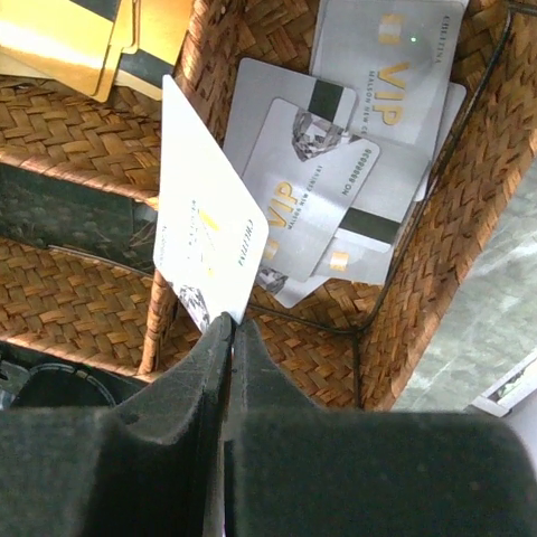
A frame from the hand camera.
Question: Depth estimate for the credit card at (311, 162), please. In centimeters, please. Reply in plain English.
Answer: It's roughly 23 cm from the lens.

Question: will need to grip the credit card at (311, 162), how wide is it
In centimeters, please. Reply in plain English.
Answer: Roughly 5 cm.

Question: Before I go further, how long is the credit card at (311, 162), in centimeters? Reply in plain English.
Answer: It's about 8 cm long.

